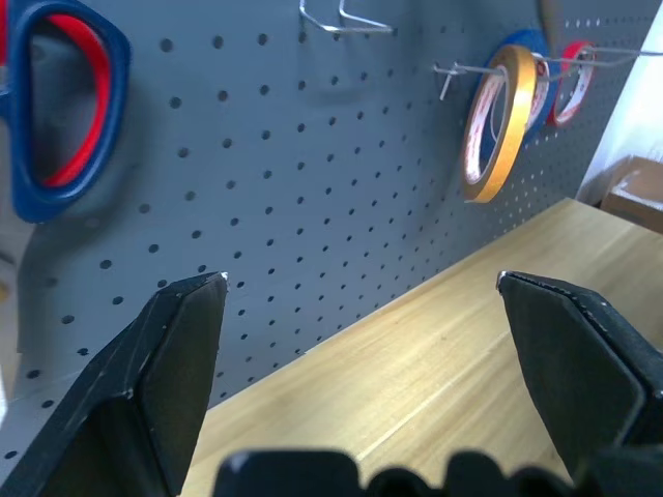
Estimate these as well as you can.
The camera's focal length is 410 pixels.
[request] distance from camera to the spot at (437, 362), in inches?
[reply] 13.9 inches
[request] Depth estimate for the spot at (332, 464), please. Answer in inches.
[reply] 1.9 inches
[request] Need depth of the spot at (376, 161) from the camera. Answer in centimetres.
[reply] 29.7 centimetres
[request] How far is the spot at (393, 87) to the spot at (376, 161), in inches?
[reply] 2.0 inches
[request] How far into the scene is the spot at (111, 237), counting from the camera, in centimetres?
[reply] 19.6 centimetres
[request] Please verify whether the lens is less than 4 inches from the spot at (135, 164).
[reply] no
